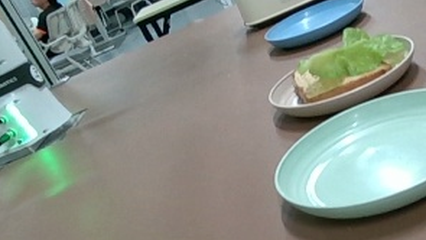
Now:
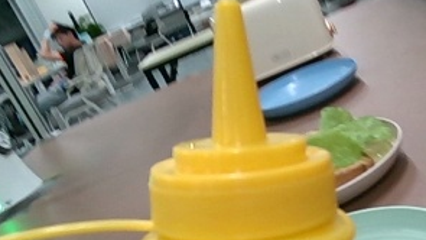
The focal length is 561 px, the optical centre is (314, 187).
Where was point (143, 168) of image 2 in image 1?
[170, 97]
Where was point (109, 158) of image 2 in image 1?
[132, 91]
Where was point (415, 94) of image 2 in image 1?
[418, 21]
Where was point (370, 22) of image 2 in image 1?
out of view
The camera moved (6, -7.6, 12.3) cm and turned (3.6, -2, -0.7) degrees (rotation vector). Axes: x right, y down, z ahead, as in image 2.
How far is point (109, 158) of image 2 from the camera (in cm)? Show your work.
Match in image 1: (132, 91)
Lens distortion: small
Corrected for the turn = (132, 91) rotated by (-3.6, 2, 0.7) degrees = (156, 126)
Shift in x = 156 - 109 = 47 px
Pixels from centre = 156 - 314 = -158 px
Depth = (focal length × move right - pixels from centre × move ahead) / shift = (561 × 6 - (-158) × 12.3) / 47 = (3366 - (-1943.4)) / 47 = 5309.4 / 47 = 113.0 cm
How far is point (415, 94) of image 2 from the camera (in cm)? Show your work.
Match in image 1: (418, 21)
Lens distortion: small
Corrected for the turn = (418, 21) rotated by (-3.6, 2, 0.7) degrees = (438, 59)
Shift in y = 59 - 94 = -35 px
Pixels from centre = 59 - 187 = -128 px
Depth = (focal length × move down - pixels from centre × move ahead) / shift = (561 × (-7.6) - (-128) × 12.3) / (-35) = (-4263.6 - (-1574.4)) / (-35) = -2689.2 / (-35) = 76.8 cm
